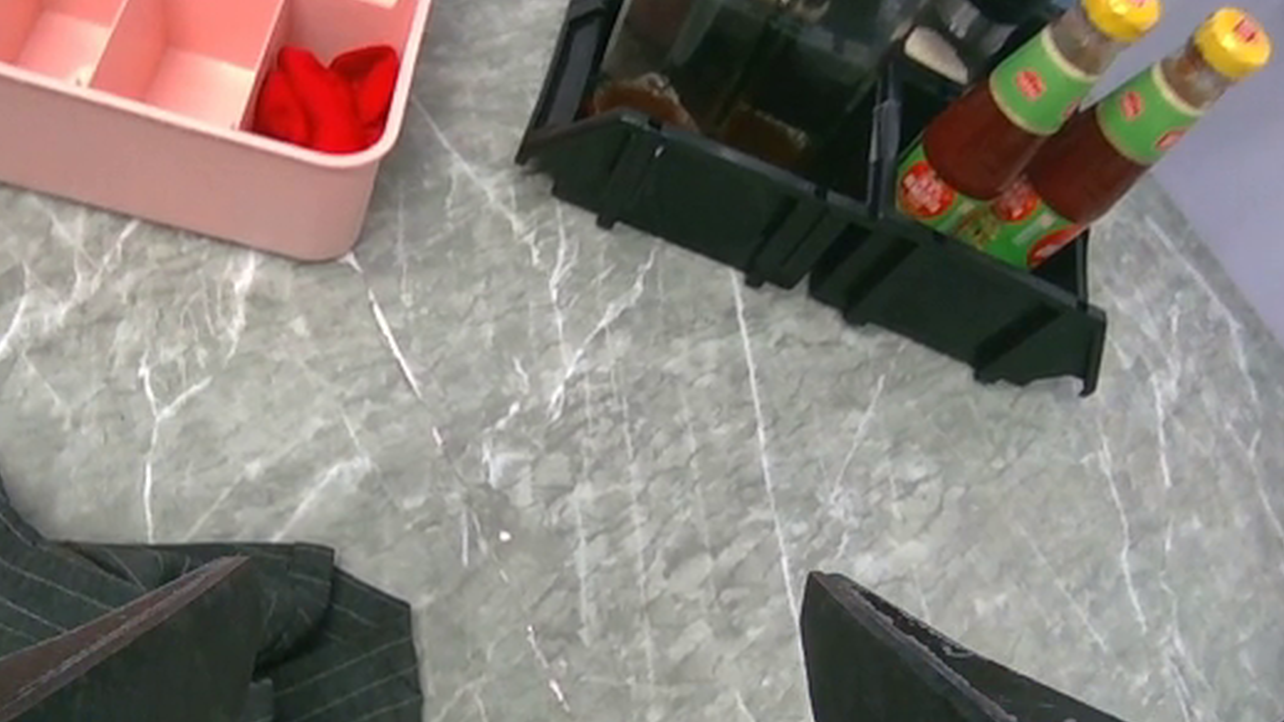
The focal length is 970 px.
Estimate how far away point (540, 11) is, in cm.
58.4
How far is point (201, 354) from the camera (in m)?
0.426
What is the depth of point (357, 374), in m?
0.445
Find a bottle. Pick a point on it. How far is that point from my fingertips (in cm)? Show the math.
Where the fingertips would meet: pixel (529, 589), depth ≈ 14.9 cm
Bottle: pixel (975, 147), depth ≈ 47.1 cm
Forward = object depth − fingertip depth = 47.1 − 14.9 = 32.2 cm
Right of the fingertips ≈ 20.6 cm
Down from the fingertips ≈ -17.8 cm
Straight-line distance = √(forward² + right² + down²) = √(32.2² + 20.6² + (-17.8)²) = 42.2 cm
